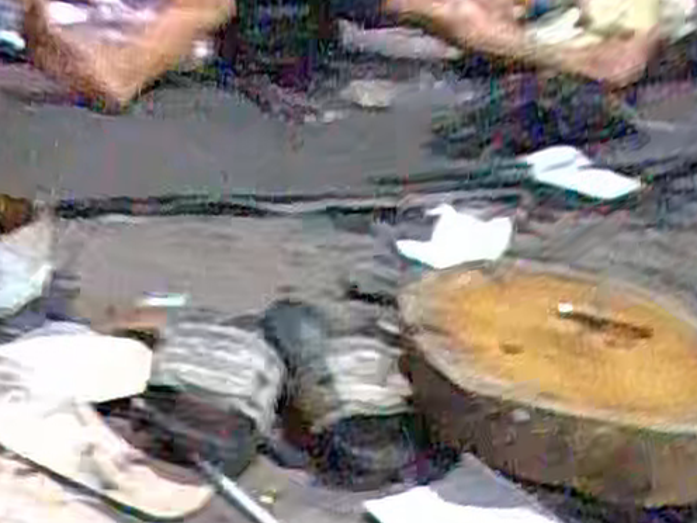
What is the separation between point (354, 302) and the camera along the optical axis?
1173 millimetres

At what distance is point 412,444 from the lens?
35.79 inches

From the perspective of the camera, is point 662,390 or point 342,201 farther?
point 342,201

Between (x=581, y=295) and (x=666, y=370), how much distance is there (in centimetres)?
11.6

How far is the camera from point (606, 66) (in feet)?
6.908

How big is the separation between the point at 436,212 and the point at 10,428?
686 mm

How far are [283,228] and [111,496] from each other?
2.134ft

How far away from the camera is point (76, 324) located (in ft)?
3.539

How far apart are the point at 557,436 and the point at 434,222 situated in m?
0.554

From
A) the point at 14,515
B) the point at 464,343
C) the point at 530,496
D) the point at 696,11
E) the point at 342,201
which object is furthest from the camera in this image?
the point at 696,11

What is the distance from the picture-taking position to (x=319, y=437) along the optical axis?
0.918 m

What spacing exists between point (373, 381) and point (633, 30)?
1.323 meters

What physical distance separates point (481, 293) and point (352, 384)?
18.4 centimetres

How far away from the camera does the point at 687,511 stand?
2.904 ft

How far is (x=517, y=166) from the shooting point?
5.044 feet

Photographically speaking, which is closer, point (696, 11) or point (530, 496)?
point (530, 496)

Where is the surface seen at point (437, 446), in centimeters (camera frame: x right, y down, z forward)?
(7.5, 15.5, 90.1)

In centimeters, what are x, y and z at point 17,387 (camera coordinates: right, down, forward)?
(-28.6, 10.9, 92.4)

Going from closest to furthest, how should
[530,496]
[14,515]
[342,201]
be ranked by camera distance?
[14,515] < [530,496] < [342,201]

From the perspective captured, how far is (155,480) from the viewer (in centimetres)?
86.5

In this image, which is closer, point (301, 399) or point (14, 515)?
point (14, 515)

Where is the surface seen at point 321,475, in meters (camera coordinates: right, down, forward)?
(-0.023, 0.182, 0.909)

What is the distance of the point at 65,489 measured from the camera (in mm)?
833
